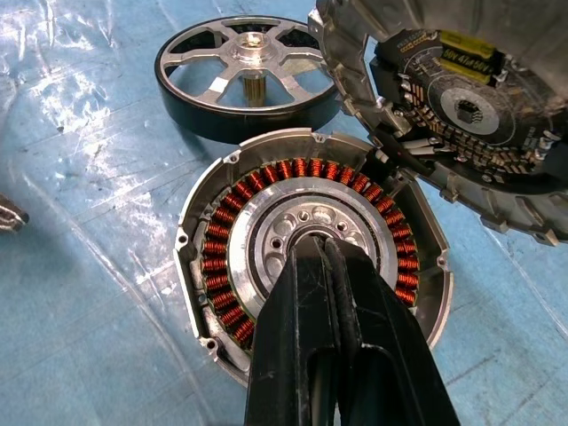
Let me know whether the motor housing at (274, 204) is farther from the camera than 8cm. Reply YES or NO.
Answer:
YES
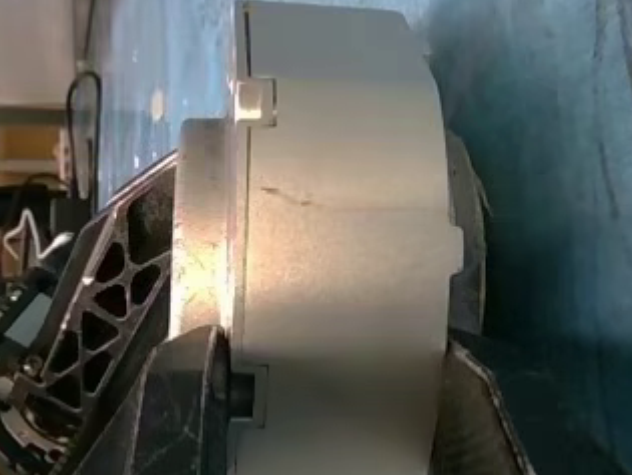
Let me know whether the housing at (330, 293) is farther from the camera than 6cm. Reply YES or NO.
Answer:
YES
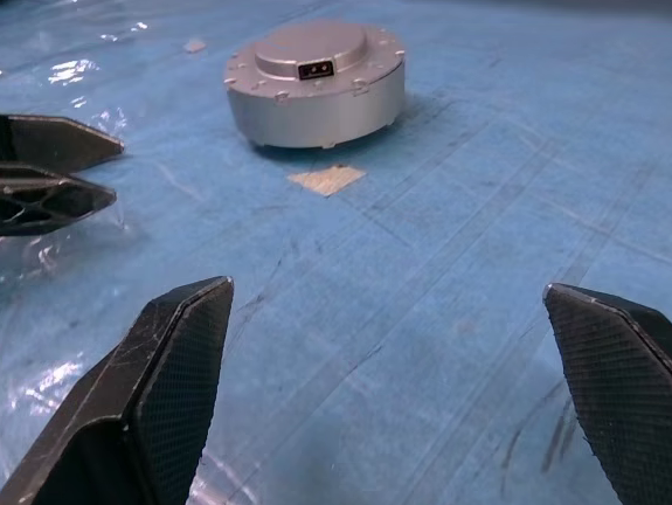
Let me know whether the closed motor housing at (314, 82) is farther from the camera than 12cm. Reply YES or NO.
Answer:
YES
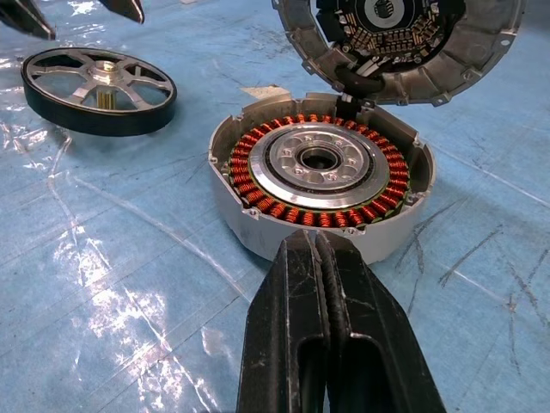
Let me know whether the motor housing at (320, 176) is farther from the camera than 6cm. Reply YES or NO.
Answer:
YES
